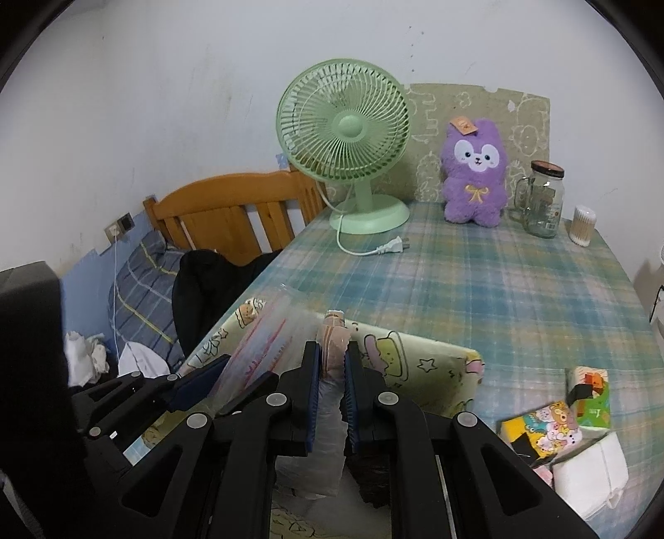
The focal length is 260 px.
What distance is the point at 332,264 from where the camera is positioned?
420 mm

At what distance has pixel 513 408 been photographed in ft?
0.576

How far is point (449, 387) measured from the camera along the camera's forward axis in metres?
0.155

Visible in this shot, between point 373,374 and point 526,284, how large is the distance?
0.332 meters

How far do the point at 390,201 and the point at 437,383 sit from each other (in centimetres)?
45.0

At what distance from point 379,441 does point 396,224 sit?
1.513 ft

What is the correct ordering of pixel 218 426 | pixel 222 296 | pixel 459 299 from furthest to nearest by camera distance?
pixel 222 296
pixel 459 299
pixel 218 426

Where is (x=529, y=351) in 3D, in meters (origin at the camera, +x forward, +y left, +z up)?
(0.215, -0.223, -0.074)

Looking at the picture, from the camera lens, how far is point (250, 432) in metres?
0.062

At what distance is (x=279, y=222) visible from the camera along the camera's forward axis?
0.743 m

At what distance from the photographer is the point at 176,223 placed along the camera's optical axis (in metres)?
0.969

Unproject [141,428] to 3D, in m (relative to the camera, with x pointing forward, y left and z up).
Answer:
(0.092, 0.100, -0.077)

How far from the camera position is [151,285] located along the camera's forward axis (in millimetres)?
803

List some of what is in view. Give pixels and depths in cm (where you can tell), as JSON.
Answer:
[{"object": "purple plush", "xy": [474, 166], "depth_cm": 37.8}, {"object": "glass jar", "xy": [539, 198]}, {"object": "swab pot", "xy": [582, 223]}]

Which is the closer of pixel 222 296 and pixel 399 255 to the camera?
pixel 399 255

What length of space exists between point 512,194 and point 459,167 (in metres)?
0.173

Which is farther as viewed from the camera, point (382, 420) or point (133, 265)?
point (133, 265)

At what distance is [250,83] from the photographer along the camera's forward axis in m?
0.491
